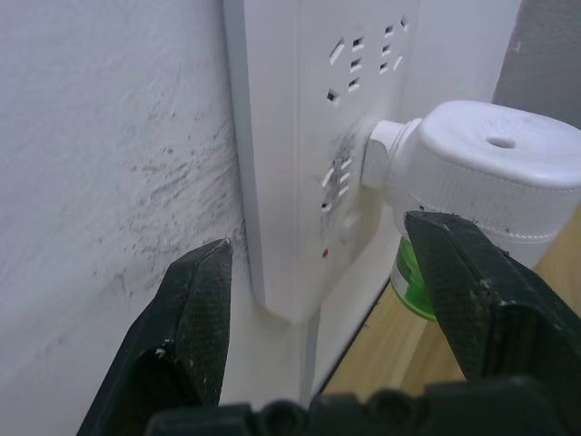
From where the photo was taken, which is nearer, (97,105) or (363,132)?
(97,105)

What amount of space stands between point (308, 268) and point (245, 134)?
6.4 cm

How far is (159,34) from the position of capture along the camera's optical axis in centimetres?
8.7

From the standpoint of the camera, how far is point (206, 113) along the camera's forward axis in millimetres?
106

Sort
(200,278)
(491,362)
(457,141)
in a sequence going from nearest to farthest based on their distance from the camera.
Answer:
(491,362) < (200,278) < (457,141)

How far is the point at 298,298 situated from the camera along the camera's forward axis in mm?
154

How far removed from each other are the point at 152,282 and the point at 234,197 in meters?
0.039

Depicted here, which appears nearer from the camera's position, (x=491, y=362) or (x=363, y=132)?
(x=491, y=362)

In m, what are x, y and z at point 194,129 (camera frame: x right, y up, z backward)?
(-0.029, 0.026, -0.105)

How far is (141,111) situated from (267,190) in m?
0.047

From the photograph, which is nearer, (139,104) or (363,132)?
(139,104)

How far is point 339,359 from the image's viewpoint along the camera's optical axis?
34.0 cm

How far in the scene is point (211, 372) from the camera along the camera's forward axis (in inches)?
3.01

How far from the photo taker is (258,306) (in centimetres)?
16.3

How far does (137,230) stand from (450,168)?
9.7cm

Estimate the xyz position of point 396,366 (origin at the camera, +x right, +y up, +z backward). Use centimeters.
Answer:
(9.4, -13.6, -32.6)

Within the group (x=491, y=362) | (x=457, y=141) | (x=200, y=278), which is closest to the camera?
(x=491, y=362)

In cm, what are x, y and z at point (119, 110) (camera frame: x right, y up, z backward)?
(-4.3, 2.6, -8.6)

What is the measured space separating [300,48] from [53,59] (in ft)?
0.193

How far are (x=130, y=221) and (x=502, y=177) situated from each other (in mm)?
108

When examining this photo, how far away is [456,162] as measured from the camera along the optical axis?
0.362ft

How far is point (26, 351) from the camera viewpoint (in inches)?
3.40

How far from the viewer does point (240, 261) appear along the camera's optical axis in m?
0.141
